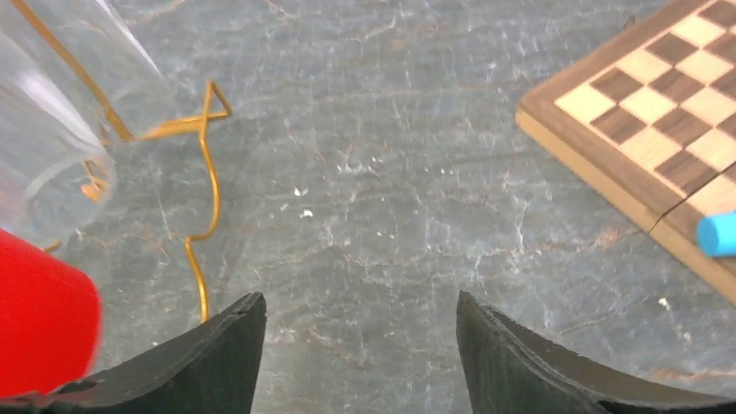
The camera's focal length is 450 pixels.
tcp to the chessboard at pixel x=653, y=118 along the approach axis, how far
A) 43.0 centimeters
B) 88.9 centimeters
C) 10.1 centimeters
D) 20.8 centimeters
Answer:
D
how far is the red cup away from the gripper tips
A) 21.2 centimeters
B) 10.0 centimeters
Answer:
B
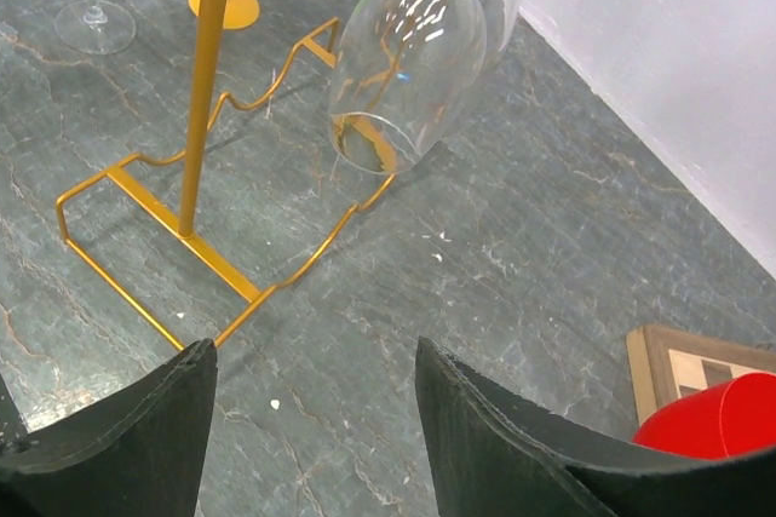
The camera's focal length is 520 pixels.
tcp to the chessboard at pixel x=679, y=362 along the approach axis, how far
A) 15.9 centimeters
B) 47.0 centimeters
C) 80.8 centimeters
D) 27.4 centimeters
Answer:
A
how far is the red cup away from the gripper tips
A) 18.5 centimeters
B) 30.5 centimeters
C) 11.2 centimeters
D) 50.1 centimeters
Answer:
B
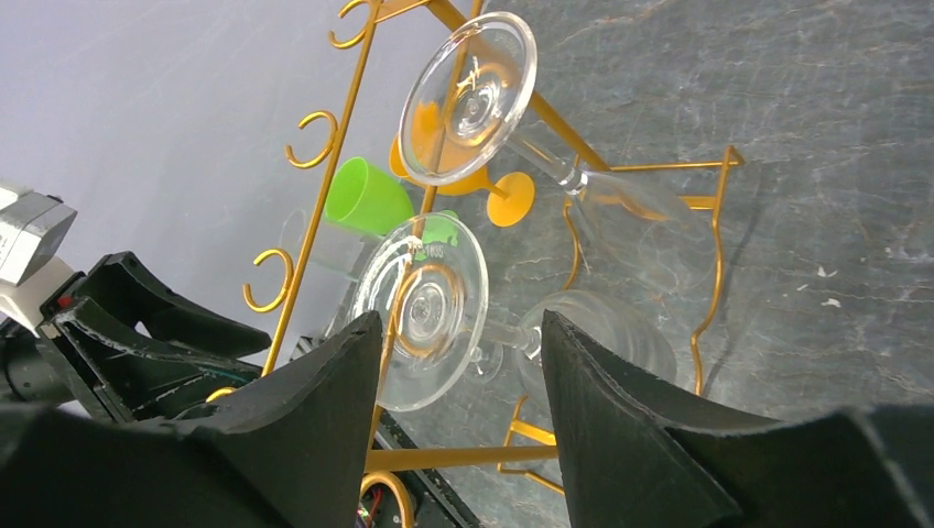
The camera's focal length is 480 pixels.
tcp to the green cup at pixel x=368, y=204 along the approach axis, how far
A) 15.6 centimeters
B) 32.1 centimeters
C) 7.6 centimeters
Answer:
B
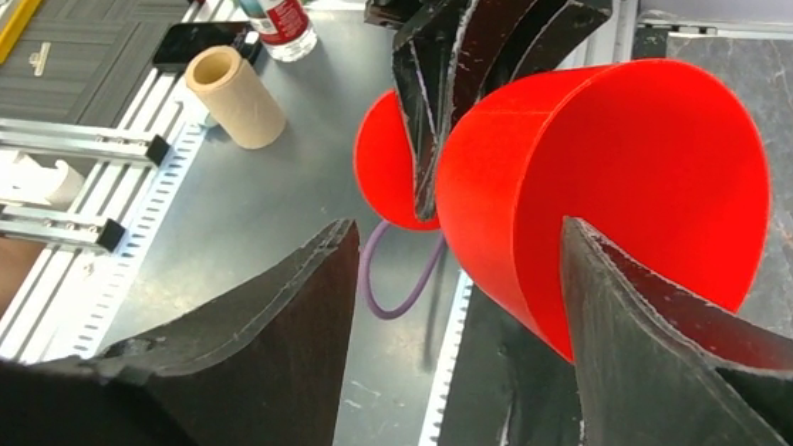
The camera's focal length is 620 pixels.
tcp to the red cup at pixel x=618, y=145 along the approach axis, how far
(in centimetres)
Answer:
3.1 centimeters
